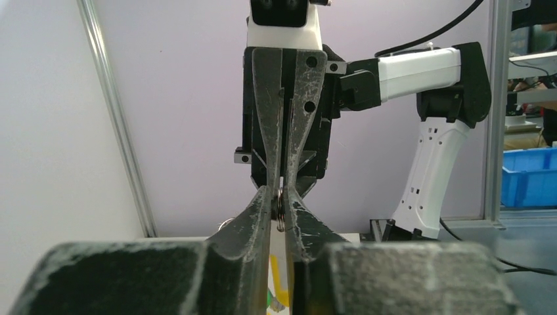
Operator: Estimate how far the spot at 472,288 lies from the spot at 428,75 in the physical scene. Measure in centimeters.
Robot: 43 centimeters
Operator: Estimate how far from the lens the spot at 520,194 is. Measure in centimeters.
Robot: 75 centimeters
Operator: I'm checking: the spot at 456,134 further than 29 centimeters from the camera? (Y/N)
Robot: Y
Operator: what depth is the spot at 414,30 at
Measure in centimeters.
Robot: 67 centimeters
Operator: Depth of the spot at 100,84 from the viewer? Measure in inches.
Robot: 32 inches
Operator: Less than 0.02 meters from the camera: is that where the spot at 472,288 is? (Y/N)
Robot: N
